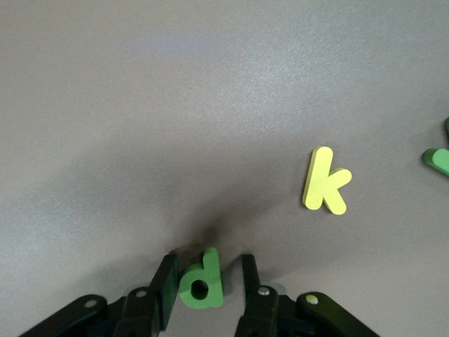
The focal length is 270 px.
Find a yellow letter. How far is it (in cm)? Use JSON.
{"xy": [323, 182], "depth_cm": 14.1}
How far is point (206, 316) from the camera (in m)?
0.159
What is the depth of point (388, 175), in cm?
14.6
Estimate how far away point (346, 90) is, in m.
0.141
